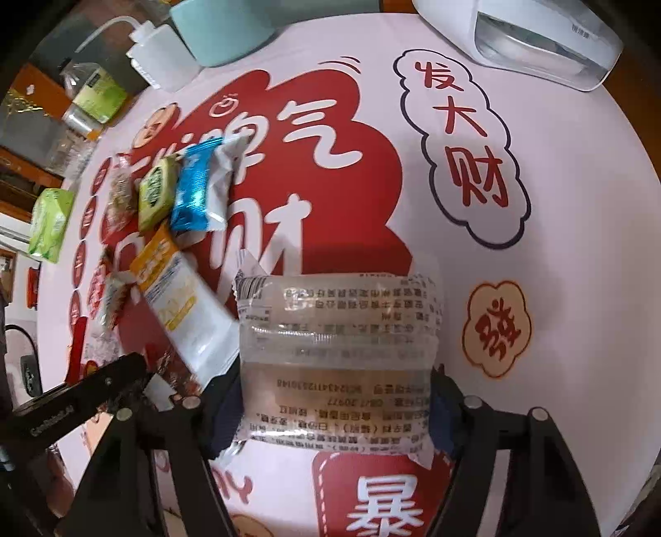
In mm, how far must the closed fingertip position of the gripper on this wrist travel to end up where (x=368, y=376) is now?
45

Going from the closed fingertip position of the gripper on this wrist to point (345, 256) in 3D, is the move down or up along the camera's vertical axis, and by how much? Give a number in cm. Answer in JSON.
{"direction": "up", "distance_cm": 5.2}

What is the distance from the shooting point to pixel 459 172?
0.452 feet

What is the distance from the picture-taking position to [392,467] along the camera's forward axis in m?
0.12

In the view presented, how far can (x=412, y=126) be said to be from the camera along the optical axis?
0.487ft

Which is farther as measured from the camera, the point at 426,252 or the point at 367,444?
the point at 426,252

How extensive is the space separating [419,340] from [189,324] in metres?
0.13

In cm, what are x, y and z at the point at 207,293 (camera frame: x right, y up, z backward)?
(-7.2, -0.5, -13.4)

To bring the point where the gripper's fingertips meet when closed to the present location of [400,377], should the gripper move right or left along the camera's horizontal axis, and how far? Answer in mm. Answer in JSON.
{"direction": "right", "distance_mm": 24}

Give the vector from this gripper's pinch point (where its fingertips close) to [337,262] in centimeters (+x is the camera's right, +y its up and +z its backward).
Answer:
(0.2, 4.9, -1.4)

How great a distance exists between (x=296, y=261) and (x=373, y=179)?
7.0cm

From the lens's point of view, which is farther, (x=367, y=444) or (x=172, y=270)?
(x=172, y=270)

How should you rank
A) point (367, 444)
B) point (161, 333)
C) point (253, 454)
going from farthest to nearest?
point (161, 333) → point (253, 454) → point (367, 444)

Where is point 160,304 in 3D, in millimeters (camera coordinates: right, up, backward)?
(-111, -13, -136)

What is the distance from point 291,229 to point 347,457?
0.470 ft

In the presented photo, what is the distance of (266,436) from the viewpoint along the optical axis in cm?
8.9

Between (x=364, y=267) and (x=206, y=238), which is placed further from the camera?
(x=206, y=238)

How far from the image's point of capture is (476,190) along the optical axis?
134 millimetres

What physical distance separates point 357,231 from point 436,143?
0.09 m

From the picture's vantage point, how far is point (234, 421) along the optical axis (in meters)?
0.08

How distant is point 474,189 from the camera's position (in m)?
0.14

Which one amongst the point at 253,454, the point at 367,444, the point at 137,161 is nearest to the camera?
the point at 367,444

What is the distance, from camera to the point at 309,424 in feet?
0.28

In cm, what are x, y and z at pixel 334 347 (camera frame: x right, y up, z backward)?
(0.1, -2.3, -8.9)

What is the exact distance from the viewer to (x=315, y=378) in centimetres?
8.8

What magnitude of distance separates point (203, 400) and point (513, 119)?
0.893ft

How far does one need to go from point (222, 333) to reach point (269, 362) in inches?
2.23
